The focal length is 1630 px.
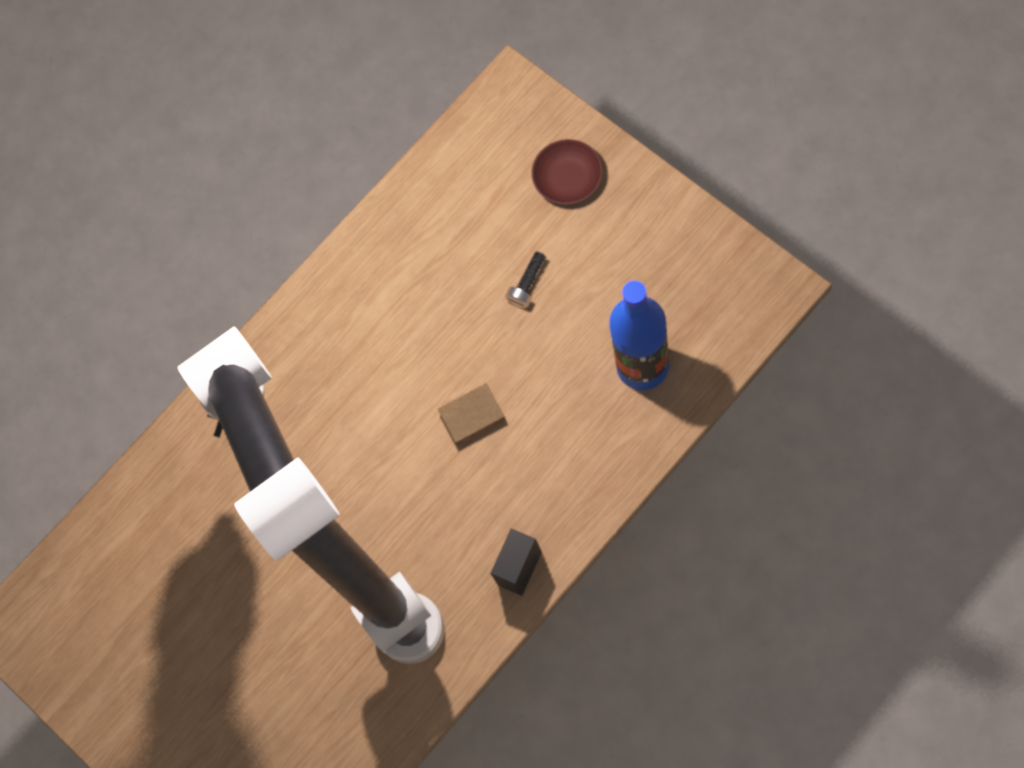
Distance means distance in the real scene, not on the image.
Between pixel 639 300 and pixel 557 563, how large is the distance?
429 millimetres

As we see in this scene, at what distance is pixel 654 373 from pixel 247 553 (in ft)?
2.084

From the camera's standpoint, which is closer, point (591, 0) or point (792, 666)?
point (792, 666)

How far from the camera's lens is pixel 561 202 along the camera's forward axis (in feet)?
7.929

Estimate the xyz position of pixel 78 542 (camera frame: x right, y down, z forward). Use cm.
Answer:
(-63.0, 23.0, 236.7)

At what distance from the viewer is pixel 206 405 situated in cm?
183.1

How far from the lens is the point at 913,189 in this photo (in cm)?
324.8

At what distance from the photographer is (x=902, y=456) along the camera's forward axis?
308.9cm

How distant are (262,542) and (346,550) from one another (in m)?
0.183

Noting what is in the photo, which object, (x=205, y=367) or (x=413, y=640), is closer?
(x=205, y=367)

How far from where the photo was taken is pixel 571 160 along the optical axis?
245.8 centimetres

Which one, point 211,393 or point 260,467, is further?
point 211,393

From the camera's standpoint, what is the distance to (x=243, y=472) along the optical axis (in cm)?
170.2

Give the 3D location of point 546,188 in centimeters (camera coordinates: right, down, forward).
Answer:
(5.2, -29.3, 244.4)

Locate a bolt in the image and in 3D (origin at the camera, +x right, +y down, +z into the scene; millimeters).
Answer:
[526,282], at (21, -148, 2381)

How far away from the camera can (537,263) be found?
7.845ft

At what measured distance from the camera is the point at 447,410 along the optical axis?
2.341m

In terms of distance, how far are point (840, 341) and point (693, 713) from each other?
0.774 metres
